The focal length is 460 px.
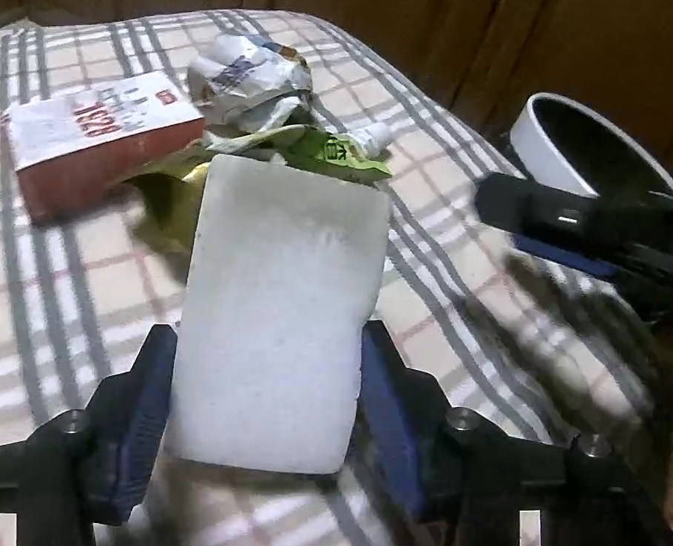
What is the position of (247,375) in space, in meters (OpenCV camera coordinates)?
(-0.022, 0.027, 0.117)

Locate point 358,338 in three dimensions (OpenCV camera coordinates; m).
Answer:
(0.006, 0.018, 0.125)

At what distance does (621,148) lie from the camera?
1.148 feet

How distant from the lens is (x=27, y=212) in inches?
6.52

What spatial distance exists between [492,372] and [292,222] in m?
0.10

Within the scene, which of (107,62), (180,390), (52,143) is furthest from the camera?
(107,62)

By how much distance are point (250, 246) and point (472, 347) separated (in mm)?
97

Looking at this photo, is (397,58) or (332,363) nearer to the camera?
(332,363)

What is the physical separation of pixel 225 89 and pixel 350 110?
0.269ft

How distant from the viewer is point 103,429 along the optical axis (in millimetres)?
75

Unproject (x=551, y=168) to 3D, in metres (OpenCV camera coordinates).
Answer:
(0.132, -0.059, 0.256)

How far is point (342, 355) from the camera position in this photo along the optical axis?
12.3cm

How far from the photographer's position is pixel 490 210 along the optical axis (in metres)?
0.15

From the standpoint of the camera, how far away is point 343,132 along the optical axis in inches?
9.33

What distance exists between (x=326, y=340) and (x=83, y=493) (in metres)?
0.07

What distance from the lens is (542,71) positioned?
559 mm

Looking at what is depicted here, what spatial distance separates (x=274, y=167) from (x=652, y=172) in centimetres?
37.2

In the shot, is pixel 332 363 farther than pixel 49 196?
No

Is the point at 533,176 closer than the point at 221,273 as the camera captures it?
No

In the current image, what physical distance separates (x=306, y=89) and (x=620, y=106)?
20.68 inches

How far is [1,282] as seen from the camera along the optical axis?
139 mm

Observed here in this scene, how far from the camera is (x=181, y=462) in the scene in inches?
4.89

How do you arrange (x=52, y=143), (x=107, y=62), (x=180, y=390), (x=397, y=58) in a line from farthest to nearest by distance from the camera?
(x=397, y=58) → (x=107, y=62) → (x=52, y=143) → (x=180, y=390)
